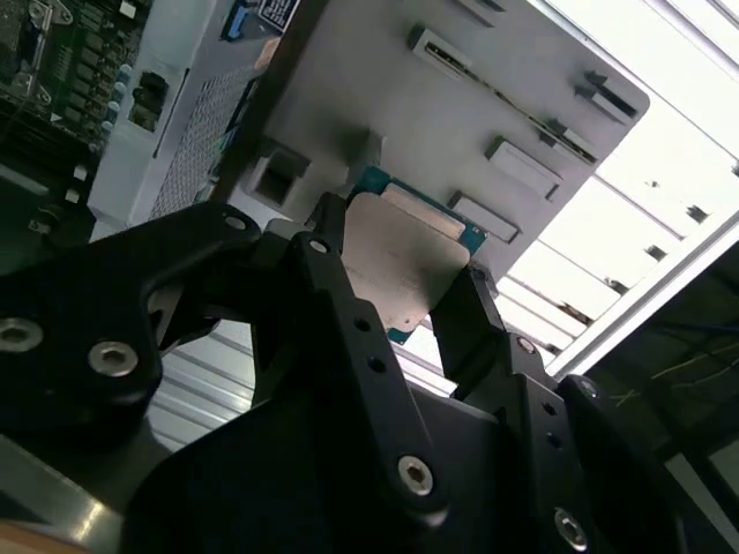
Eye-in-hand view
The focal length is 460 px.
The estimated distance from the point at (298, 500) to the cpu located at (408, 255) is 9.3 centimetres.
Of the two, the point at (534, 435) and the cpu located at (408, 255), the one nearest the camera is the point at (534, 435).
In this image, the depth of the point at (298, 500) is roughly 6.1 centimetres.
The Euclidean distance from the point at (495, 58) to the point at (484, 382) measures 25.2 centimetres.
